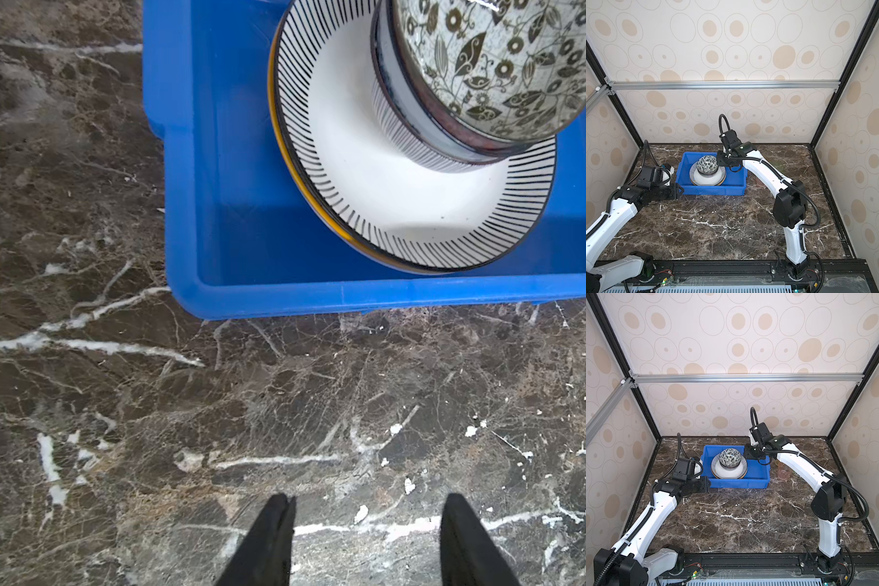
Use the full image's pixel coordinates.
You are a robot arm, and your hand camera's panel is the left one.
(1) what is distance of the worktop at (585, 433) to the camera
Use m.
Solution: Roughly 0.276 m.
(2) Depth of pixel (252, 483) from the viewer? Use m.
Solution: Roughly 0.246 m.
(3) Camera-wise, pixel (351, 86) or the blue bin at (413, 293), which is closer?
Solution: The blue bin at (413, 293), it seems.
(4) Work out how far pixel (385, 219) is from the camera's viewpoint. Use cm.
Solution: Around 24.2 cm.
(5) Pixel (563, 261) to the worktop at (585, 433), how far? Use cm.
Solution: It's about 14.4 cm.
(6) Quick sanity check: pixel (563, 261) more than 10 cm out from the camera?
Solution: Yes
